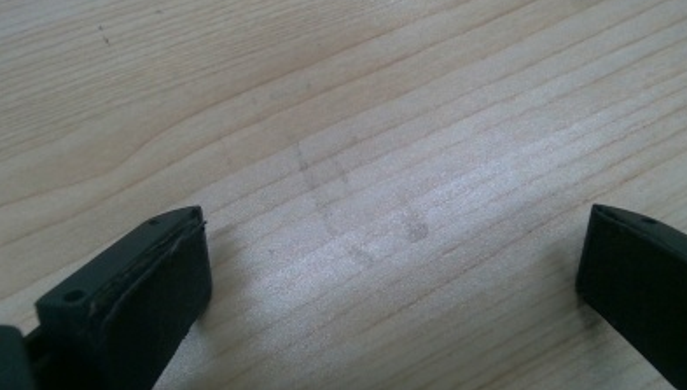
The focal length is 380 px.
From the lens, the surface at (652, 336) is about 0.068 meters away.
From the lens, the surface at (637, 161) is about 0.107 meters away.
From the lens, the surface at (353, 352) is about 0.096 meters away.
